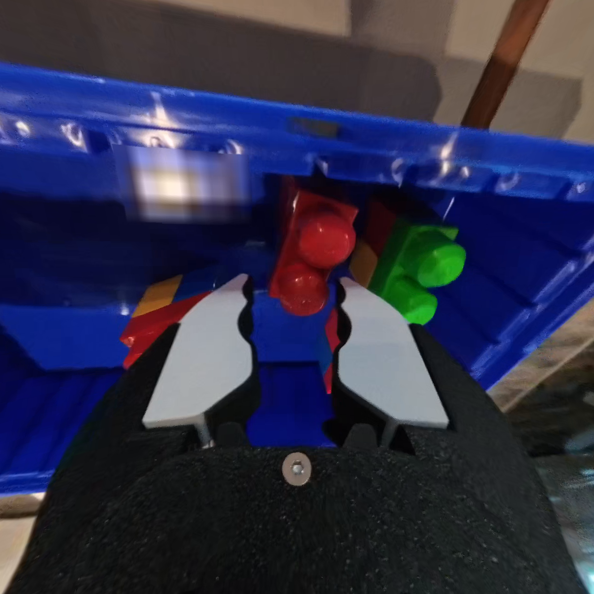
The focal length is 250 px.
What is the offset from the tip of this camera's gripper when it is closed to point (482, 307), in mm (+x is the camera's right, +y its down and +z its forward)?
(124, 17, 23)

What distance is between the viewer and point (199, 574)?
0.037 meters

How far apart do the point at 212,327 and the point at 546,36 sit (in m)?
0.231

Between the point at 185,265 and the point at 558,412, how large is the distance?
346.3 centimetres

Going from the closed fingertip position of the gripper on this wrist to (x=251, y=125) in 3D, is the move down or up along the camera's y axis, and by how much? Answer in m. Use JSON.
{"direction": "up", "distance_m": 0.035}

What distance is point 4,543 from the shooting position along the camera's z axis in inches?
102.70

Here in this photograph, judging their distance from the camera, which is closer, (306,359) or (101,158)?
(101,158)

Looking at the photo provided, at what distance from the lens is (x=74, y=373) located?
264mm

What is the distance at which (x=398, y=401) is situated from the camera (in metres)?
0.065

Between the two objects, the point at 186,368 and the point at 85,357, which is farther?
the point at 85,357

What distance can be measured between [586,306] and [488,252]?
2184mm

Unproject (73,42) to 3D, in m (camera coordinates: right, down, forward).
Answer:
(-0.106, -0.121, 0.118)

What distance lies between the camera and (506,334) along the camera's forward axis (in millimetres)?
151

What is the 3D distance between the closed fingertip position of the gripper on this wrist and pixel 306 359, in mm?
176

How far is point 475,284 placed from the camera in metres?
0.171

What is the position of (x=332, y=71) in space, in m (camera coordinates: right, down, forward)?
(0.019, -0.123, 0.135)

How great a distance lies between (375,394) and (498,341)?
0.138m

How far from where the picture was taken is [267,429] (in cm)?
24.6

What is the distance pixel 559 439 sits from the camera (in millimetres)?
2434

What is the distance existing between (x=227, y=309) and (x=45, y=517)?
6.7cm

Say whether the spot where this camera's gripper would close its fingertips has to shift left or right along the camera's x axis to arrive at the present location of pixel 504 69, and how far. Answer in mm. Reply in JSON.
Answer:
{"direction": "right", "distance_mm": 120}

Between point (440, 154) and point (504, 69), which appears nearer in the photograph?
point (440, 154)

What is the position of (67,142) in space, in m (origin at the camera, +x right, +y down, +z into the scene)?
(-0.061, -0.041, 0.066)

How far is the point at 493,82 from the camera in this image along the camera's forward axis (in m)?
0.146

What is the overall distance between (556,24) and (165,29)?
0.203 m

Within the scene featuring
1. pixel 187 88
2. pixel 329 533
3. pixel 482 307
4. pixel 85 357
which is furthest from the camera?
pixel 85 357

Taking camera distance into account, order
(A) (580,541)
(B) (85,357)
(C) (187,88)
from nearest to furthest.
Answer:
(C) (187,88) → (B) (85,357) → (A) (580,541)
